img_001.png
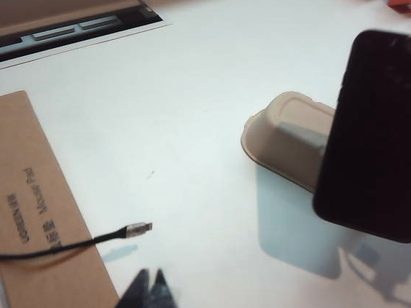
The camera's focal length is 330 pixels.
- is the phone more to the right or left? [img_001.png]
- Right.
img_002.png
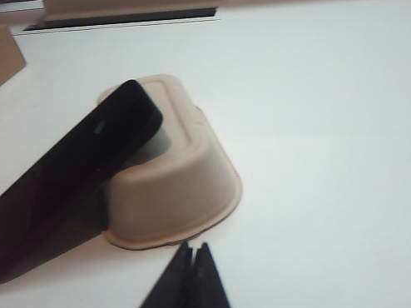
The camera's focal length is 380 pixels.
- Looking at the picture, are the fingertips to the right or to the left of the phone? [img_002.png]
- Right.
